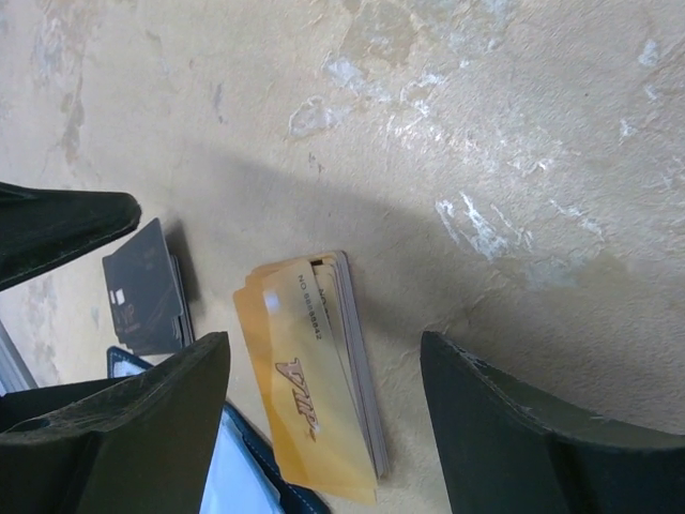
The spot at <541, 211> — depth, in inches? Number only.
=> 4.9
the depth at the spot at <206, 38>, in inches? Number only.
=> 8.5
what depth is the spot at <434, 293> at
Use inches. Number only.
=> 5.9
How do the spot at <55, 275> and the spot at <230, 477> compare, which is closer to the camera?
=> spot at <230, 477>
Estimate the camera's range to the spot at <360, 403>. Use inches. Number only.
=> 6.6
What's the as-the-crow-flies distance from the spot at <33, 145> to the spot at <206, 38>, in inches? Number only.
=> 11.6
Judge whether the spot at <33, 145> lies more than 10 in away from the camera.
=> yep
Distance, the spot at <434, 293> to the spot at <55, 275>, in inches? Number only.
=> 15.6
